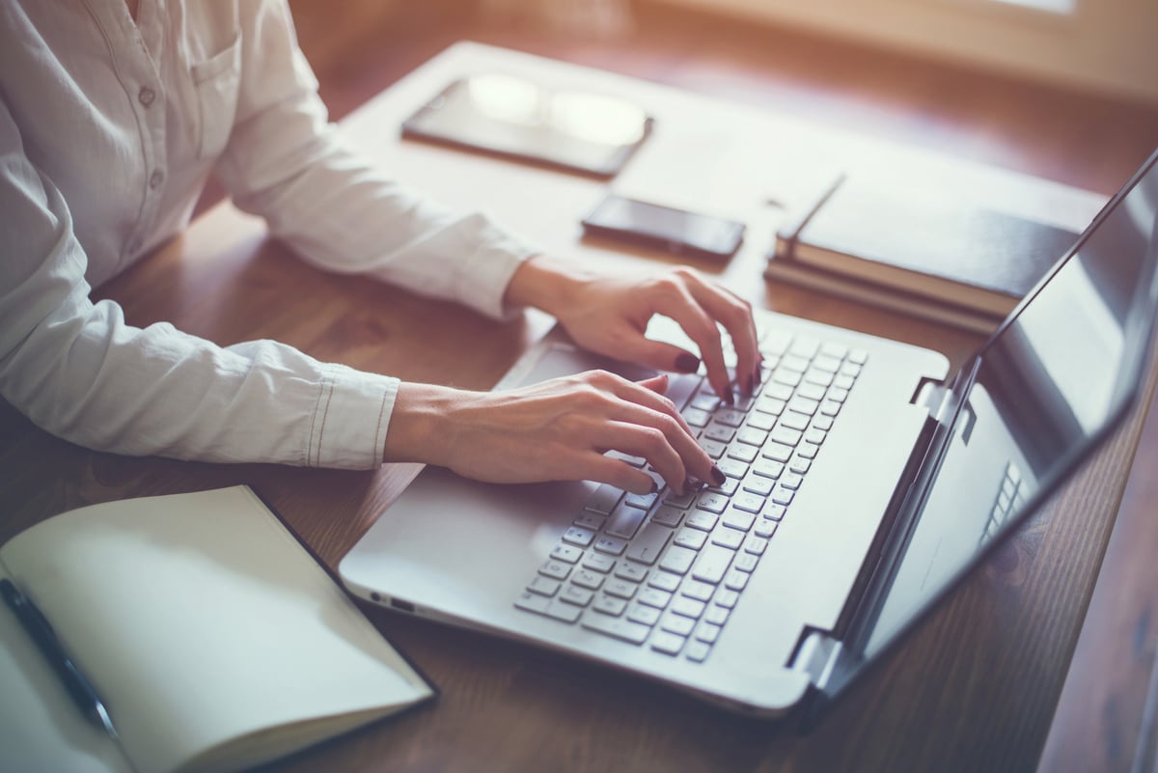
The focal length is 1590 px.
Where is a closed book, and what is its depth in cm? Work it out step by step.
Pixel: (924, 243)
Endpoints: (785, 225), (1054, 262)
Span in the image = sqrt((1054 - 785)**2 + (262 - 225)**2) = 272 px
Actual span ~ 21.5 cm
Distance from the camera = focal length * actual span / span in the image = 1590 * 21.5 / 272 = 125.7 cm
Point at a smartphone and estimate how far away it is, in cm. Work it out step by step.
Pixel: (665, 227)
Endpoints: (584, 218), (741, 241)
Span in the image = sqrt((741 - 584)**2 + (241 - 218)**2) = 159 px
Actual span ~ 13.1 cm
Distance from the camera = focal length * actual span / span in the image = 1590 * 13.1 / 159 = 131.0 cm
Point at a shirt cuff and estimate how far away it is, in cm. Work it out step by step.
Pixel: (492, 271)
Endpoints: (480, 312), (503, 231)
Span in the image = sqrt((503 - 480)**2 + (312 - 231)**2) = 84 px
Actual span ~ 6.4 cm
Distance from the camera = focal length * actual span / span in the image = 1590 * 6.4 / 84 = 121.1 cm
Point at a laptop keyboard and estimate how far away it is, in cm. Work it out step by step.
Pixel: (699, 531)
Endpoints: (591, 628), (844, 347)
Span in the image = sqrt((844 - 591)**2 + (628 - 347)**2) = 378 px
Actual span ~ 24.2 cm
Distance from the camera = focal length * actual span / span in the image = 1590 * 24.2 / 378 = 101.8 cm
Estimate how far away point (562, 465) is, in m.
1.028
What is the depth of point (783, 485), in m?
1.057
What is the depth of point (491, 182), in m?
1.375
